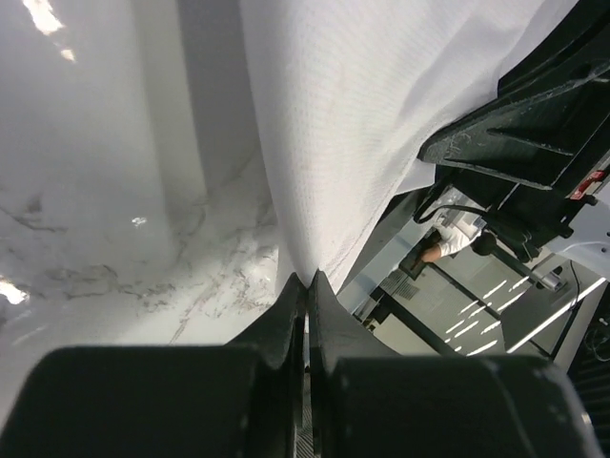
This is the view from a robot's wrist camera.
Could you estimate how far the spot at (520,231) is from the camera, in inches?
~17.4 in

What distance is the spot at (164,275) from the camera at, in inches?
~4.7 in

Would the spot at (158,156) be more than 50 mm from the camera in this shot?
Yes

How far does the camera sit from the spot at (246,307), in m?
~0.211 m

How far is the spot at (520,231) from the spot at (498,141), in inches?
~10.9 in

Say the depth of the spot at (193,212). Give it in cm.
~10.8 cm

